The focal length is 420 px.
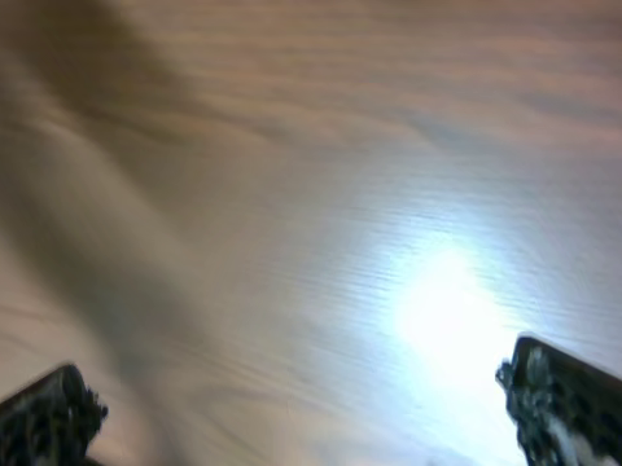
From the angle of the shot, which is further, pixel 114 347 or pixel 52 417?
pixel 114 347

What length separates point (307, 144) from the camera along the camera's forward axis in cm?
22.1

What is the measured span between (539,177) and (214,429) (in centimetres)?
32.0

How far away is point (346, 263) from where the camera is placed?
236 millimetres

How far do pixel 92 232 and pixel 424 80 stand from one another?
0.292 m

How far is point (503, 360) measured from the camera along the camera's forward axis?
213 millimetres

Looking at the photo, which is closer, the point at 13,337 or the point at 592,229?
the point at 592,229

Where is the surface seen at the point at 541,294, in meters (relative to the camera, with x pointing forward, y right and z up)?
(0.193, 0.102, -0.027)

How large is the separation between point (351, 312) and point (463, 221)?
0.084 meters

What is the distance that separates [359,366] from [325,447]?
83 mm

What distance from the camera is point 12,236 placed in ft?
1.371

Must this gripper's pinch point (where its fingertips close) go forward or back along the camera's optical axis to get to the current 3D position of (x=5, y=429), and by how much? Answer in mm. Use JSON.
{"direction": "back", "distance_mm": 29}

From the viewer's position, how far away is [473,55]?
0.172m

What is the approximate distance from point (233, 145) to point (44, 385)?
186 millimetres

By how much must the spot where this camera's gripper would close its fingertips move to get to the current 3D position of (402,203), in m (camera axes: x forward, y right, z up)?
(0.114, 0.051, 0.049)

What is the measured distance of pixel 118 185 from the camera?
1.007 ft

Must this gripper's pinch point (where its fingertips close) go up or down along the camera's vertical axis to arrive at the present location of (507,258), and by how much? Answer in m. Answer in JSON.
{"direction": "up", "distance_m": 0.023}

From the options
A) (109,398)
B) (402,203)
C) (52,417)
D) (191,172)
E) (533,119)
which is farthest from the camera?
(109,398)

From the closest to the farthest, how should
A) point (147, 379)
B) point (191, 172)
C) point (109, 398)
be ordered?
point (191, 172) < point (147, 379) < point (109, 398)

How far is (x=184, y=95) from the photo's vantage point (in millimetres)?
248

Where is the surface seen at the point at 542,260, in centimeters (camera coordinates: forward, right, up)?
(18.9, 10.0, -1.2)

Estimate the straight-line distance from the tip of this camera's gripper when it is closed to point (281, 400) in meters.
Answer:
0.227

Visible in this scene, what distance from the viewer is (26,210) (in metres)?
0.386

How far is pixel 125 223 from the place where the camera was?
0.318 metres

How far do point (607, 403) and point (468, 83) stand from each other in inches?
5.45

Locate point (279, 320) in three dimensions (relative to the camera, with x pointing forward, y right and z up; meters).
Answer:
(0.276, -0.021, -0.057)

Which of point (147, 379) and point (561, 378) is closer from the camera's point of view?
point (561, 378)
